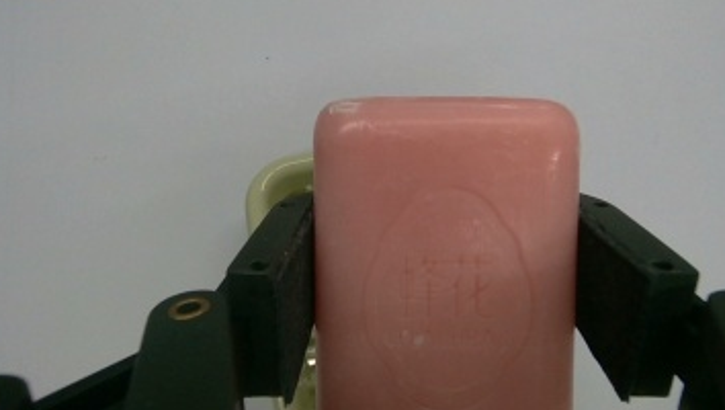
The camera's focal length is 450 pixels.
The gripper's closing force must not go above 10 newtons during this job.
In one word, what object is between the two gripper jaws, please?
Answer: Soap
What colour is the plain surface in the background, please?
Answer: The background surface is pale grey.
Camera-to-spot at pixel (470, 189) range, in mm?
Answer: 77
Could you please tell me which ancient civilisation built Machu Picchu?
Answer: The Inca
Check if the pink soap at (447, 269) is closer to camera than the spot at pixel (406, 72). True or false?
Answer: True
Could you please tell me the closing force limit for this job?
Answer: The closing force limit is 10 newtons.
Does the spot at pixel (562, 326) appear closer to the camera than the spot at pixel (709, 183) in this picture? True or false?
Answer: True
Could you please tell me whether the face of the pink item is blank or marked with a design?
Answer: Marked with a design
